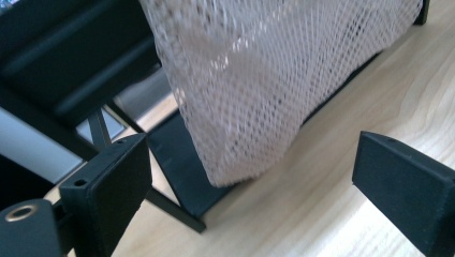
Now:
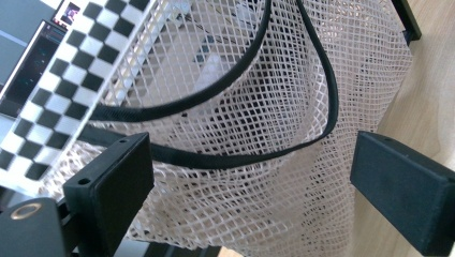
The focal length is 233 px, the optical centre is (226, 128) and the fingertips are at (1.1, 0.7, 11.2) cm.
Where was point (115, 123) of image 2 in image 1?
out of view
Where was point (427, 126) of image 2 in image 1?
[395, 95]
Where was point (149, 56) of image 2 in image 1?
out of view
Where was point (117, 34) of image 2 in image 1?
out of view
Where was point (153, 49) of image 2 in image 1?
out of view
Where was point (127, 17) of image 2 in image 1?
out of view
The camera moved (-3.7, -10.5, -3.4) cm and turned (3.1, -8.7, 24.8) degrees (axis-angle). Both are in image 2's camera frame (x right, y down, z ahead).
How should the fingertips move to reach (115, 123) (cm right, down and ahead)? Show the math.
Match in image 1: out of view, so can't triangulate
Estimated depth ≈ 12.3 cm
Right of the camera = (x - centre x) * depth / focal length = (115 - 226) * 12.3 / 233 = -5.9 cm
Down from the camera = (y - centre y) * depth / focal length = (123 - 128) * 12.3 / 233 = -0.3 cm
Offset = (right, down, depth) - fingertips = (-5.9, -0.3, 12.3) - (1.1, 0.7, 11.2) = (-7.0, -1.0, 1.1) cm
Is that point where the fingertips would close? no
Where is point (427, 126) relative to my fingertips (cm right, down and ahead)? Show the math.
Match in image 1: (395, 95)
Lens distortion: small
Without the rotation = (395, 95) rotated by (-3.1, 8.7, -24.8) degrees = (420, 21)
Parallax in y = 21 - 126 = -105 px
Pixels from centre = 21 - 128 = -107 px
Depth = (focal length * move down - pixels from centre * move ahead) / parallax = (233 * (-10.5) - (-107) * (-3.4)) / (-105) = (-2446.5 - 363.8) / (-105) = -2810.3 / (-105) = 26.8 cm
Right of the camera ≈ 23.4 cm
Down from the camera ≈ -0.1 cm
Offset = (right, down, depth) - fingertips = (23.4, -0.1, 26.8) - (1.1, 0.7, 11.2) = (22.3, -0.8, 15.6) cm
Is that point where the fingertips would close? no
